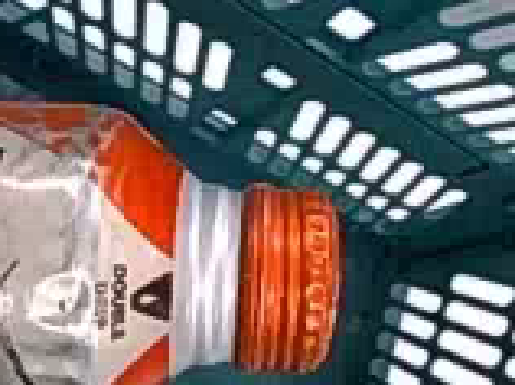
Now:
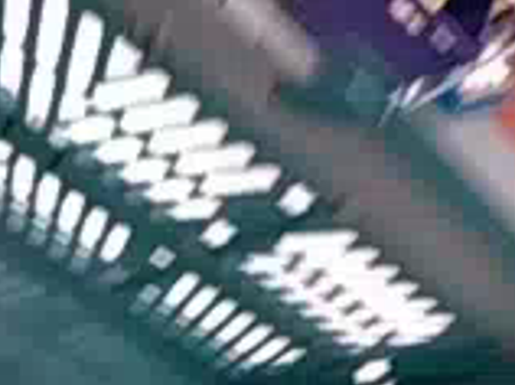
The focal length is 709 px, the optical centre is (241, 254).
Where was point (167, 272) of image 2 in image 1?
[286, 100]
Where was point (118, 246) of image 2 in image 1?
[221, 74]
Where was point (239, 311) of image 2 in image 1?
[379, 146]
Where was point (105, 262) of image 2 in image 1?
[209, 99]
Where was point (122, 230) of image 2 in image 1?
[220, 52]
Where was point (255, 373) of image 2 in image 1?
[410, 221]
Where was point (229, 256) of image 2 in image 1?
[366, 58]
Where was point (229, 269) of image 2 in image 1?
[366, 78]
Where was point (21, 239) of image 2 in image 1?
[107, 90]
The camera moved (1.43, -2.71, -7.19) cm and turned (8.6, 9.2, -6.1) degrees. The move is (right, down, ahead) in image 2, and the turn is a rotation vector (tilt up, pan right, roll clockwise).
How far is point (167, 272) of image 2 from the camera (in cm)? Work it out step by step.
Same point in image 1: (286, 100)
Lens distortion: small
Corrected for the turn = (286, 100) rotated by (-8.6, -9.2, 6.1) degrees = (182, 208)
Parallax in y = 208 - 272 = -64 px
Pixels from centre = 208 - 254 = -46 px
Depth = (focal length * move down - pixels from centre * move ahead) / parallax = (709 * (-2.71) - (-46) * (-7.19)) / (-64) = (-1921.39 - 330.74) / (-64) = -2252.13 / (-64) = 35.2 cm
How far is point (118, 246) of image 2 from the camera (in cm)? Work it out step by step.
Same point in image 1: (221, 74)
Lens distortion: small
Corrected for the turn = (221, 74) rotated by (-8.6, -9.2, 6.1) degrees = (121, 175)
Parallax in y = 175 - 246 = -71 px
Pixels from centre = 175 - 254 = -79 px
Depth = (focal length * move down - pixels from centre * move ahead) / parallax = (709 * (-2.71) - (-79) * (-7.19)) / (-71) = (-1921.39 - 568.01) / (-71) = -2489.4 / (-71) = 35.1 cm
